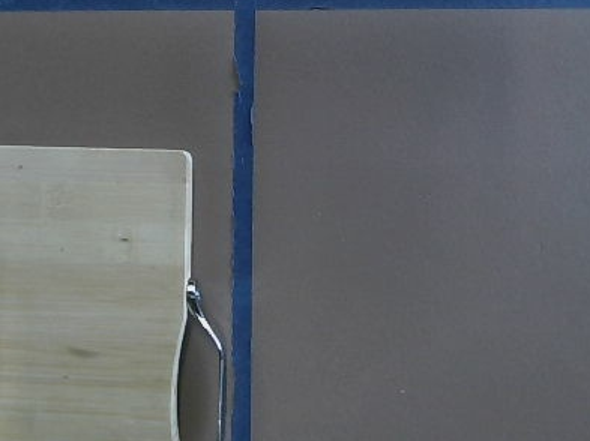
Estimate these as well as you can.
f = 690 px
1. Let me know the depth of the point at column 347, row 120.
approximately 34.4 cm
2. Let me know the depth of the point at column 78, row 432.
approximately 34.1 cm
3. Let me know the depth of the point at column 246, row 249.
approximately 34.8 cm
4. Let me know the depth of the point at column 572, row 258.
approximately 34.8 cm
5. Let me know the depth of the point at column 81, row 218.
approximately 33.4 cm
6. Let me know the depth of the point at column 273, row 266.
approximately 34.8 cm
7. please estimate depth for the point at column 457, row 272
approximately 34.9 cm
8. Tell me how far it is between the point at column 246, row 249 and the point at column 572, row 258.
approximately 16.0 cm
